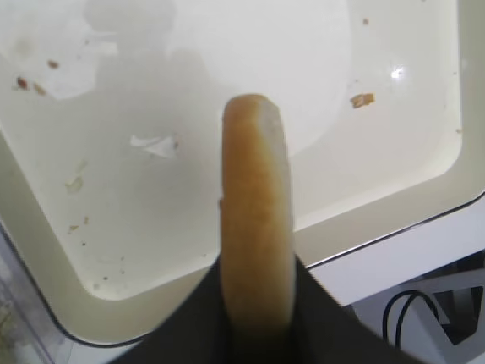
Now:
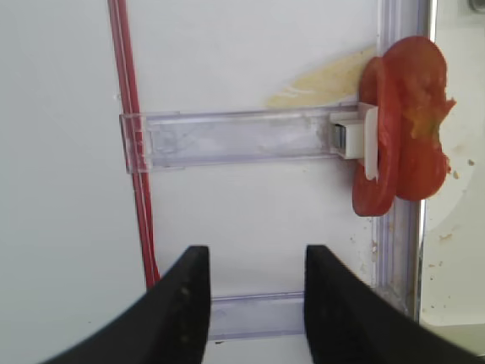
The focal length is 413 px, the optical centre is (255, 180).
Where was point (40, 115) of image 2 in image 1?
out of view
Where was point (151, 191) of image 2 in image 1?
out of view
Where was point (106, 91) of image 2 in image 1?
out of view
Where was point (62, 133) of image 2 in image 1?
out of view
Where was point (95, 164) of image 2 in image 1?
out of view
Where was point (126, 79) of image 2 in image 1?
out of view
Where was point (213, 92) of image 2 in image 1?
out of view
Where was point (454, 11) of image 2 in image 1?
out of view
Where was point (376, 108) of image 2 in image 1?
out of view
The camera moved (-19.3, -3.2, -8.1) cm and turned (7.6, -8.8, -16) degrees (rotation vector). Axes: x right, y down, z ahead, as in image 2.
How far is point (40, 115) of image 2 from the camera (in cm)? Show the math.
In image 1: out of view, so can't triangulate
Estimated depth ≈ 26.8 cm
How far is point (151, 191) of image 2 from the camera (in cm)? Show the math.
In image 1: out of view, so can't triangulate
Estimated depth ≈ 28.3 cm
